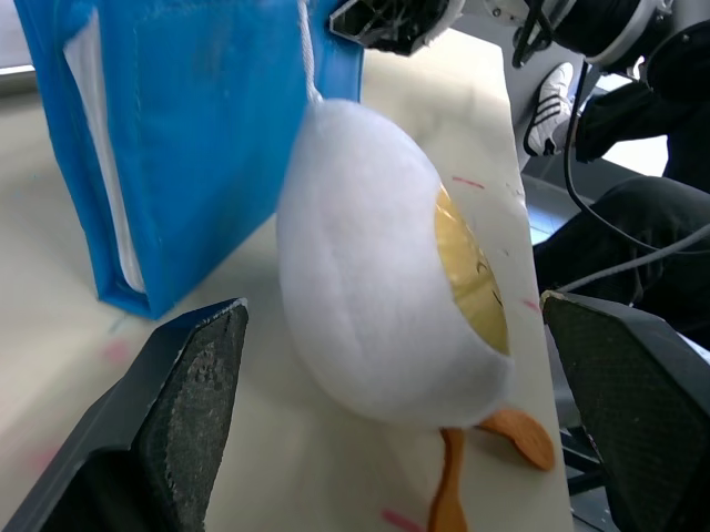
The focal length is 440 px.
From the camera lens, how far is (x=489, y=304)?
9.5cm

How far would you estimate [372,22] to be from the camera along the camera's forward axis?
20.2 cm

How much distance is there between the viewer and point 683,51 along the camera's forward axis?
286 millimetres

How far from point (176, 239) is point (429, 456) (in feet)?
0.305

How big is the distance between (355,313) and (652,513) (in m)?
0.057

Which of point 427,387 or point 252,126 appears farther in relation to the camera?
point 252,126

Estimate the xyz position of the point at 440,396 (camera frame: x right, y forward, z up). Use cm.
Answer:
(1.8, 9.0, -2.7)

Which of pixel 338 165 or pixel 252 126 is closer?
pixel 338 165

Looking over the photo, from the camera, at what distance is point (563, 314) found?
96 mm

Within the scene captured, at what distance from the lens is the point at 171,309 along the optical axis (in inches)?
5.18

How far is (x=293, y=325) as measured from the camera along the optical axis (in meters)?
0.094

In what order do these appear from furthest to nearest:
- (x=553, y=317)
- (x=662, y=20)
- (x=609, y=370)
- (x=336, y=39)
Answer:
(x=662, y=20)
(x=336, y=39)
(x=553, y=317)
(x=609, y=370)

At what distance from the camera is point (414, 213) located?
0.308ft

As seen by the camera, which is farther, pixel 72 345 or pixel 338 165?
pixel 72 345

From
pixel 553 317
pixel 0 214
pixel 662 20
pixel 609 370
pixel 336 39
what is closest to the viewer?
pixel 609 370

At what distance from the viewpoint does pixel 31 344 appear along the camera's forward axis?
0.368 ft

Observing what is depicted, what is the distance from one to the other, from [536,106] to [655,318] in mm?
1357

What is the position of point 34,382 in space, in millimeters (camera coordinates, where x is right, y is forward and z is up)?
(-78, 105, -28)

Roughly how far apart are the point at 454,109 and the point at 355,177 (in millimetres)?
291

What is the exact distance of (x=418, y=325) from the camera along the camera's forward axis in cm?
8.7

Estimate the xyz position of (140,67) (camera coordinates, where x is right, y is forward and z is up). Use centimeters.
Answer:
(-4.6, 9.1, 4.3)

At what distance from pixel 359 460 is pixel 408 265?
56mm

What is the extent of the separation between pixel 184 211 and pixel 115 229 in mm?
19
